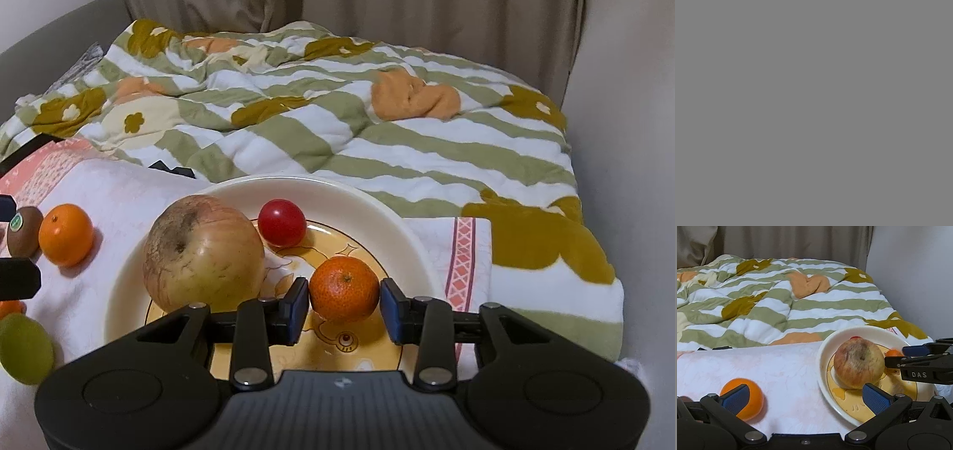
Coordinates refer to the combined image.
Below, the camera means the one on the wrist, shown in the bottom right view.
Say which is more distant from the camera: the plate @ (829, 351) or the apple @ (859, 363).
=> plate
Between the spot at (918, 412) and the spot at (684, 383), what's closest to the camera?
=> spot at (918, 412)
Say the depth of the spot at (942, 257). In inches, please. Digits only.
=> 22.4
